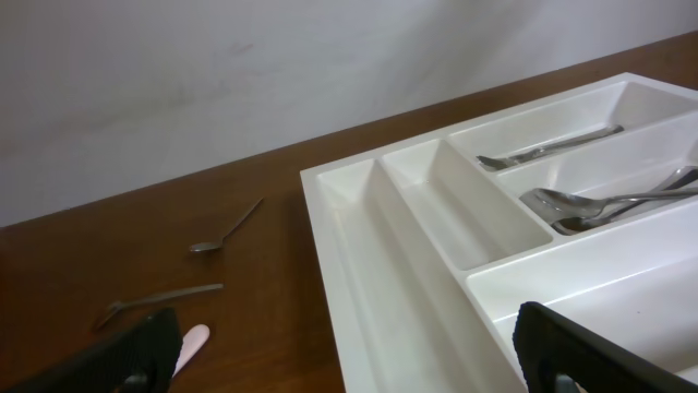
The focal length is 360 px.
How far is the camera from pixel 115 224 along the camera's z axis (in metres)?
0.521

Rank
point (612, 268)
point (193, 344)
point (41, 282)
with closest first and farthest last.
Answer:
point (612, 268)
point (193, 344)
point (41, 282)

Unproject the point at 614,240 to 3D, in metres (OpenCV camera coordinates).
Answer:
(0.199, 0.033, 0.264)

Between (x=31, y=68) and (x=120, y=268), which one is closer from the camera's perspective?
(x=120, y=268)

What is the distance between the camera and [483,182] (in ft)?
1.112

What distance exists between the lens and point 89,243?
490 millimetres

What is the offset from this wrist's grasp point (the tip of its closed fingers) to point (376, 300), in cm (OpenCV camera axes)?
(2.3, 5.5, 20.9)

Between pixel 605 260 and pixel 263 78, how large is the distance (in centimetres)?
49.1

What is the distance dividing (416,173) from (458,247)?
0.396ft

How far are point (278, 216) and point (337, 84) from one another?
253 millimetres

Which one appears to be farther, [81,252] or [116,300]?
[81,252]

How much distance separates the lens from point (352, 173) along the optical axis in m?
0.406

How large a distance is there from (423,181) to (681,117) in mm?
260

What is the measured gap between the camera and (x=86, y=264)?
1.479 ft

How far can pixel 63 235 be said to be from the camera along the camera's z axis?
52.8 cm

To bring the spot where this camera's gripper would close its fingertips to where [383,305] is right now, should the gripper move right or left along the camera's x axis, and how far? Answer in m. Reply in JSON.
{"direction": "right", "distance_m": 0.029}

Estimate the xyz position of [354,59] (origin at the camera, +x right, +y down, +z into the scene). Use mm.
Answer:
(7, -217, 556)

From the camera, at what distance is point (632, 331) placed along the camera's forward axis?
239mm

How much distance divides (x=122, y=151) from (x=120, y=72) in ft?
0.413

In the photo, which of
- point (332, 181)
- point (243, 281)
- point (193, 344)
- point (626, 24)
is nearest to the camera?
point (193, 344)

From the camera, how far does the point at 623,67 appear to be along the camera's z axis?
22.91 inches

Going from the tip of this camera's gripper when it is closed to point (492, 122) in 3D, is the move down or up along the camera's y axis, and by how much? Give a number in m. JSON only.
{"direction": "up", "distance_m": 0.123}

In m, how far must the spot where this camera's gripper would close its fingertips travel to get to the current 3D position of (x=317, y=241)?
0.210

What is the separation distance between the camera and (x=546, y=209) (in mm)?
325

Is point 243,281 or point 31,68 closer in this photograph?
point 243,281

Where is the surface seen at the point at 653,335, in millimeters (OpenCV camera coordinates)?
(202, 92, 233)

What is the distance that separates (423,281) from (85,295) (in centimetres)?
37.9
